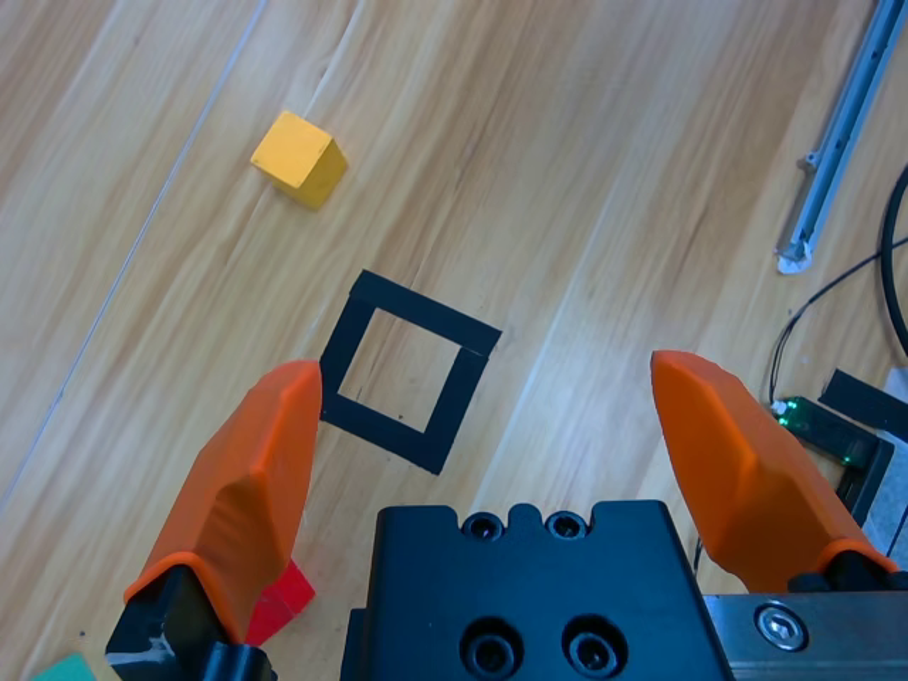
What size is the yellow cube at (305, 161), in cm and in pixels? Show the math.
Physical span: about 5.3 cm
Edge pixels: (265, 135), (337, 183)
Apparent span = sqrt((337 - 265)^2 + (183 - 135)^2) = 87 px
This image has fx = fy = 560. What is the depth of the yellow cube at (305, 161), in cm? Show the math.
Distance from the camera = focal length * physical span / apparent span = 560 * 5.3 / 87 = 34.1 cm
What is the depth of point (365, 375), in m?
0.368
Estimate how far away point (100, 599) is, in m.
0.360
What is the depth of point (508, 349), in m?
0.365
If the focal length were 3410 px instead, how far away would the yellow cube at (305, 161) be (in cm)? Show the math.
Distance from the camera = focal length * physical span / apparent span = 3410 * 5.3 / 87 = 207.7 cm
